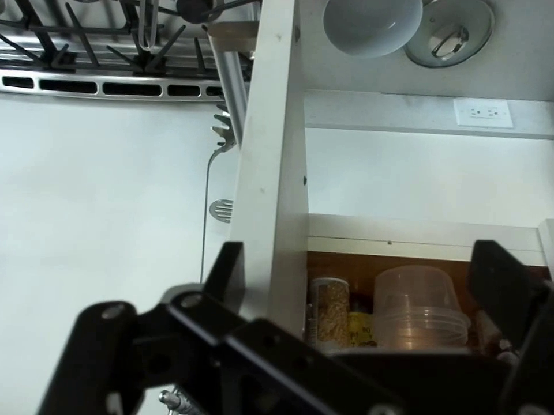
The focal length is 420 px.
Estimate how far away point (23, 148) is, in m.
0.926
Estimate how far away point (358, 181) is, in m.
0.907
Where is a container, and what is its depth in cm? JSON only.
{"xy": [329, 338], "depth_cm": 52.1}
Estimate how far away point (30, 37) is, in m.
0.906
